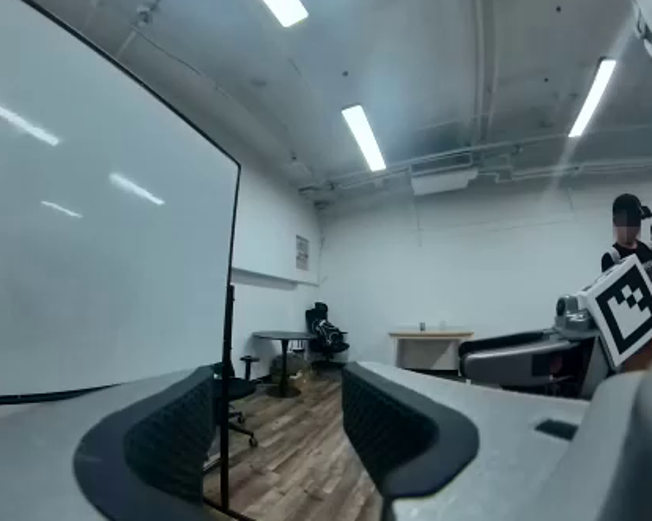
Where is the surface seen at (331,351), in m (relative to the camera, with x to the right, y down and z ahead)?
(0.120, 1.506, 3.842)

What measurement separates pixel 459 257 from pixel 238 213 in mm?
3597

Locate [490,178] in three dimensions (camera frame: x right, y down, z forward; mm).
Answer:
(3054, -1443, 3960)

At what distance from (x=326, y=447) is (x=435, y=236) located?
12.033 ft

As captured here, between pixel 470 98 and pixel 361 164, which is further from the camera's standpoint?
pixel 361 164

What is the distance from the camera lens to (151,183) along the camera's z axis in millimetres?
584

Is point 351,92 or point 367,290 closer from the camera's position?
point 351,92

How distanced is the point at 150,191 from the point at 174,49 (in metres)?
1.988

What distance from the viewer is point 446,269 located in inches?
157.48

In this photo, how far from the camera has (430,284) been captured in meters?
4.046

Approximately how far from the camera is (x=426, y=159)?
3.288m

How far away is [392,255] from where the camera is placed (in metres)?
4.364

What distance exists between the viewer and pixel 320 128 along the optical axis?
3.037 m

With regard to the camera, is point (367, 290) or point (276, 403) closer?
point (276, 403)

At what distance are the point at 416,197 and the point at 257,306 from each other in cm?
343.8

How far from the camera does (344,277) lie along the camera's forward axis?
460.4cm

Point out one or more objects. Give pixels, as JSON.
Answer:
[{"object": "person", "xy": [626, 221]}, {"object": "whiteboard", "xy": [7, 244]}]

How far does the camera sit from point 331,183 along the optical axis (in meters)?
3.909
